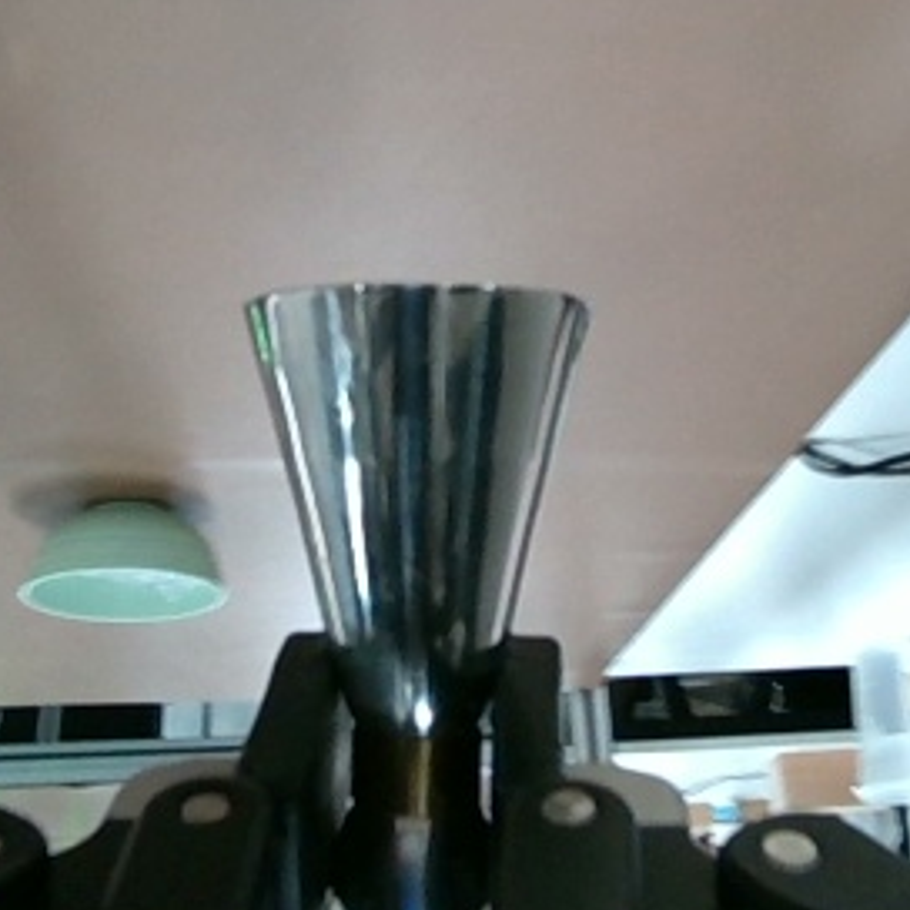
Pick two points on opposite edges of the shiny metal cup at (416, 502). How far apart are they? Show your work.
True size: about 5.0 cm
Opposite edges: (416, 286), (416, 734)
Size in pixels = 734 - 286 = 448 px
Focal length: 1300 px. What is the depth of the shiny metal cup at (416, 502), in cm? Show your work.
Depth = focal length * true size / size in pixels = 1300 * 5.0 / 448 = 14.5 cm
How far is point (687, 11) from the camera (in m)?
0.46
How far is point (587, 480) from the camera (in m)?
0.90
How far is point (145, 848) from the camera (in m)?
0.11
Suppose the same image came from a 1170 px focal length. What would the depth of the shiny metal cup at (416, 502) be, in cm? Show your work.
Depth = focal length * true size / size in pixels = 1170 * 5.0 / 448 = 13.1 cm
